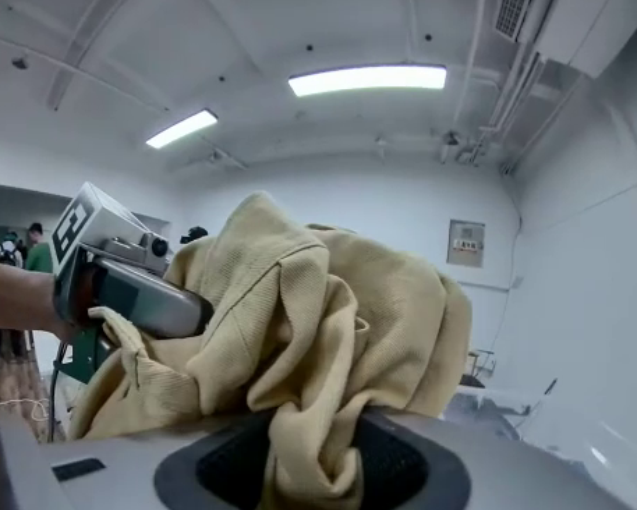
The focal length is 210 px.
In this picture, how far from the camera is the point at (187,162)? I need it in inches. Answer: Roughly 136.1 inches from the viewpoint.
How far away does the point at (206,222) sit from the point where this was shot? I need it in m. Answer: The point at (206,222) sits about 3.687 metres away.
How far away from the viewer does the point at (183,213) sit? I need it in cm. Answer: Depth: 397.3 centimetres.
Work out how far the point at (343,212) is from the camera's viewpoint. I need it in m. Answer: It's roughly 2.879 metres from the lens.
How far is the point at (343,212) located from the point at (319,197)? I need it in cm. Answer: Straight line: 42.4 centimetres.
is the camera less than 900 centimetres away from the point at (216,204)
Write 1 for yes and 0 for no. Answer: 1
